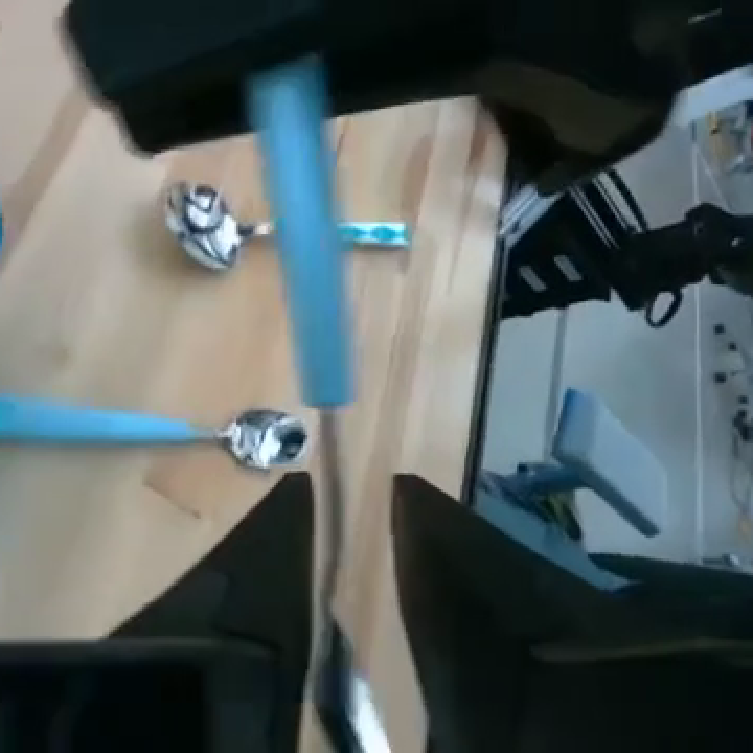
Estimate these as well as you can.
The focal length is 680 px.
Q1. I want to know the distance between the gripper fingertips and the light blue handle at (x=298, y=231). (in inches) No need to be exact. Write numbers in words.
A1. Two inches

